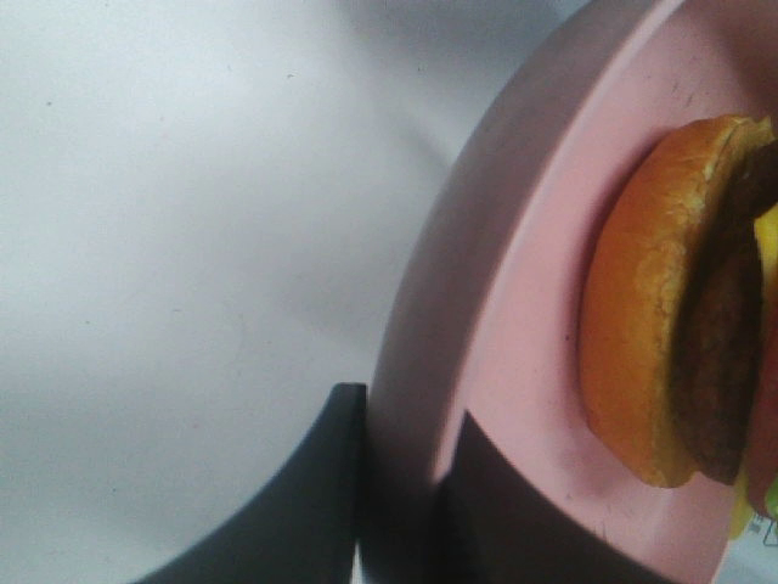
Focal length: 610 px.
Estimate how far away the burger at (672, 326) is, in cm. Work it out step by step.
Physical size ≈ 8.4 cm
Endpoints: (640, 478), (718, 118)
Apparent size = √((718 − 640)² + (478 − 118)²) = 368 px
Distance = focal length × physical size ÷ apparent size = 610 × 8.4 ÷ 368 = 13.9 cm
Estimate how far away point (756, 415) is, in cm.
12.3
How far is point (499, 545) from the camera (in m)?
0.066
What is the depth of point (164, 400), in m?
0.238
